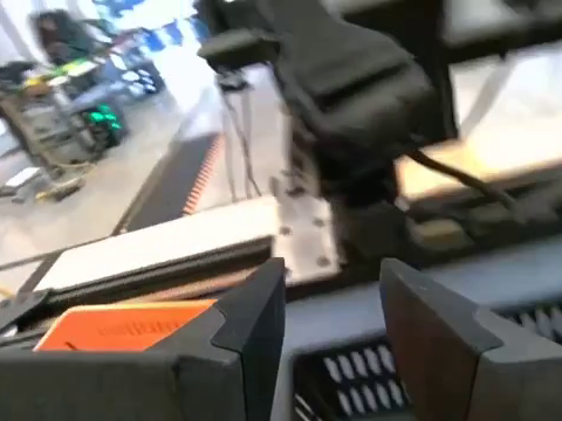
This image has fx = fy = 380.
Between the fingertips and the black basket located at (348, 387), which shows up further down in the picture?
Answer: the black basket located at (348, 387)
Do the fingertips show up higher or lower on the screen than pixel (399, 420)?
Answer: higher
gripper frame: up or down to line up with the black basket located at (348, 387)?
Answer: down
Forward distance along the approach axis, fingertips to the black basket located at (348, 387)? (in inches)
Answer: 2.7 inches
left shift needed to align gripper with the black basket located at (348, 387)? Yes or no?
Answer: no
